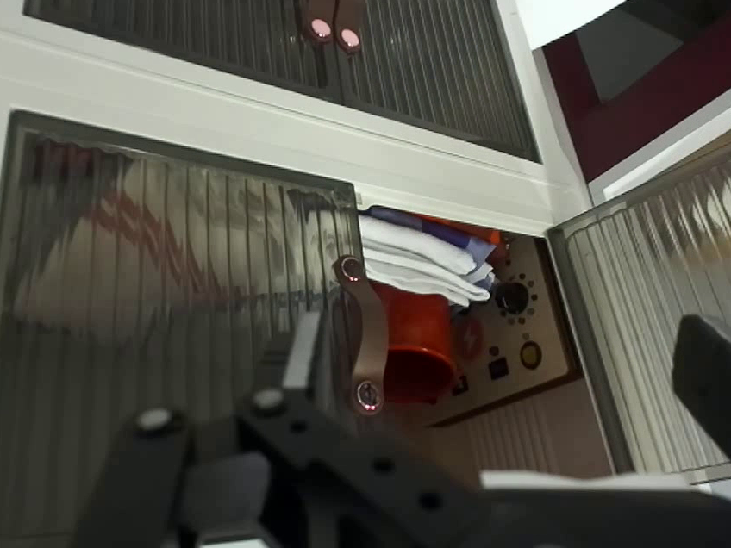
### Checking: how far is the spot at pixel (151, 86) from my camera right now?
~35.3 centimeters

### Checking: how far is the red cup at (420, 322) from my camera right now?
~48.7 centimeters

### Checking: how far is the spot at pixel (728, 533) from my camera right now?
~8.6 centimeters

